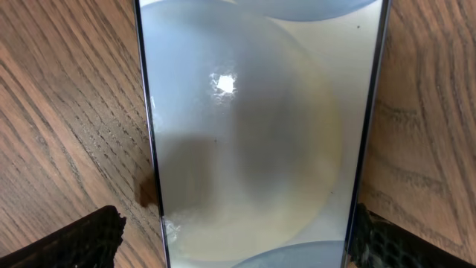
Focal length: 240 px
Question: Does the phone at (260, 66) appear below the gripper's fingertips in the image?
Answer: No.

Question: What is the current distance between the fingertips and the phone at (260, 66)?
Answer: 5.9cm in a straight line.

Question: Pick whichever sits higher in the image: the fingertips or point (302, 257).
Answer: In the image, the fingertips appear higher than point (302, 257).

